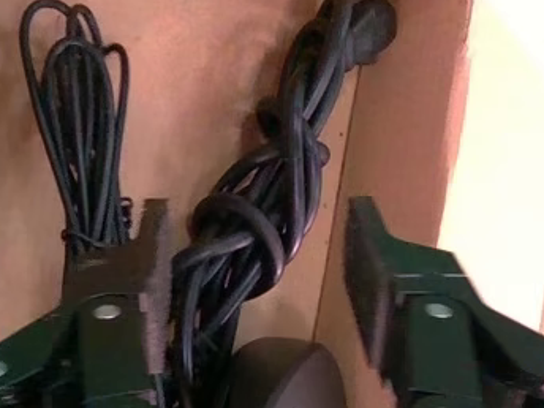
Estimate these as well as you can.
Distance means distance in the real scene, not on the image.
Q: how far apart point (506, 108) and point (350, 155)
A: 9.8 cm.
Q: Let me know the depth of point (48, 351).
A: 10.6 cm.
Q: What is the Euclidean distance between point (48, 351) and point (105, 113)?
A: 11.1 cm.
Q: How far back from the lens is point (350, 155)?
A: 29.3 cm.
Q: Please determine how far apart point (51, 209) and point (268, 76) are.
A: 10.0 cm.
